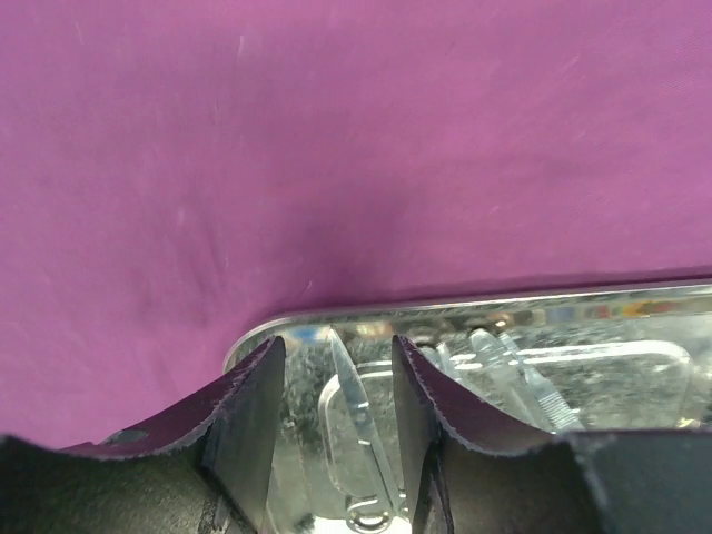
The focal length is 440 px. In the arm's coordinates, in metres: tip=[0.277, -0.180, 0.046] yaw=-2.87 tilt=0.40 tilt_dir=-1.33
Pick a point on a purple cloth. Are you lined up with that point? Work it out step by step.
Purple cloth: at (220, 166)
Spot straight below the gripper: (341, 302)
Gap right in the image ≈ -0.041 m
Gap up in the image ≈ 0.054 m
Image right, in the arm's axes = (cos(yaw), sin(yaw)) = (cos(-2.87), sin(-2.87)) = (-0.963, -0.268)
Image up, in the arm's axes = (-sin(yaw), cos(yaw)) = (0.268, -0.963)
Move = gap right * image right + gap up * image up = -0.041 * (-0.963, -0.268) + 0.054 * (0.268, -0.963) = (0.054, -0.041) m
New position = tip + move = (0.277, -0.180) + (0.054, -0.041) = (0.331, -0.221) m
Distance to move = sqrt(0.054^2 + (-0.041)^2) = 0.068 m
Lined up (within 0.02 m)? 0.068 >= 0.02, so no
